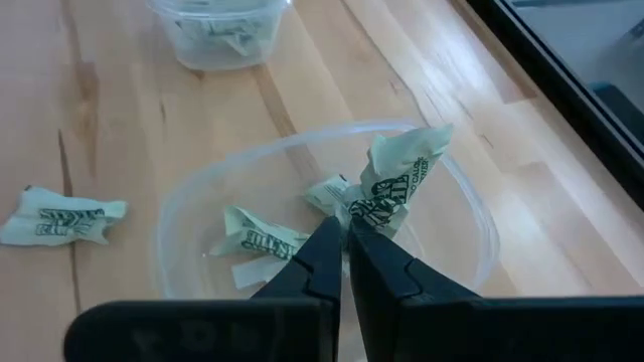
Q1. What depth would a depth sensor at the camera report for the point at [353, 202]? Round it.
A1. Maybe 11 cm.

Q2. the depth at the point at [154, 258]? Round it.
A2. The point at [154, 258] sits about 16 cm away.

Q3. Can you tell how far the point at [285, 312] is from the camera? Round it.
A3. The point at [285, 312] sits about 3 cm away.

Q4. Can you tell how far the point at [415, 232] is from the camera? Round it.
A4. The camera is 20 cm from the point at [415, 232].

